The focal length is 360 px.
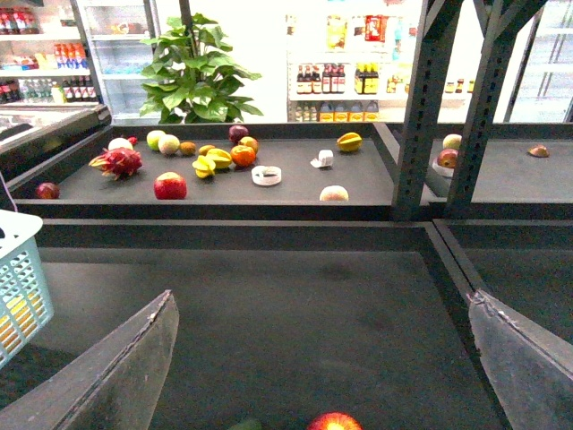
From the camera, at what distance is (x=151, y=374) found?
0.08 meters

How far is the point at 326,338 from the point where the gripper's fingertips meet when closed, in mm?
596

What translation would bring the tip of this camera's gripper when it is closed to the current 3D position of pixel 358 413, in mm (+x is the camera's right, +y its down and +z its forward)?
(100, 272, 435)

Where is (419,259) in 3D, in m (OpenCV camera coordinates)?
(0.318, 0.096, 0.855)

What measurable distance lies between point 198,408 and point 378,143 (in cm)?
130.3

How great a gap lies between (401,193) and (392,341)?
361 millimetres

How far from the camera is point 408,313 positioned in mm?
707

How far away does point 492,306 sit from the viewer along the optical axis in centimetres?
8.8

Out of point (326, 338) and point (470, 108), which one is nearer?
point (326, 338)

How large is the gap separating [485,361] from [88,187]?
1405mm

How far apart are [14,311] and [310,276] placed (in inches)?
21.25

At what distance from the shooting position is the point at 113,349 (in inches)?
2.86

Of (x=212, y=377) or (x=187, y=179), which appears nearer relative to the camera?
(x=212, y=377)

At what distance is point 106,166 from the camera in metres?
1.29

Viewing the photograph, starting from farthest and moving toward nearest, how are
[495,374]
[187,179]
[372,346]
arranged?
[187,179]
[372,346]
[495,374]

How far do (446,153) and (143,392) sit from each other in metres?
1.44

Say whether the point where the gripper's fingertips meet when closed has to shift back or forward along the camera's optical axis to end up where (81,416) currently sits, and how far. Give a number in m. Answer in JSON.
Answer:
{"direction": "back", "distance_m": 0.042}

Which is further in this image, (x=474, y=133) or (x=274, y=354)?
(x=474, y=133)

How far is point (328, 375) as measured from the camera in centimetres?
59.2

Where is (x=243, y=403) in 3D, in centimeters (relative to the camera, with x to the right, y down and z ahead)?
(-6.7, 28.6, 55.0)

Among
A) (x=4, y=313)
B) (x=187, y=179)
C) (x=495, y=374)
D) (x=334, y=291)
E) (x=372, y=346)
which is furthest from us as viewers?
(x=187, y=179)

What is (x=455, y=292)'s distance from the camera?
68.5 cm

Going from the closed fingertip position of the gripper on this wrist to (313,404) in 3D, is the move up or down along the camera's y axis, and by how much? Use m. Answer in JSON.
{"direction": "down", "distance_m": 0.264}

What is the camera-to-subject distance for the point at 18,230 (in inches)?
21.60

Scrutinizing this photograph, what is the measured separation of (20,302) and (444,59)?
859 mm

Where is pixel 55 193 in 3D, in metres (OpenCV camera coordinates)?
(-0.757, -0.083, 1.157)

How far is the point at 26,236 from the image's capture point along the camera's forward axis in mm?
541
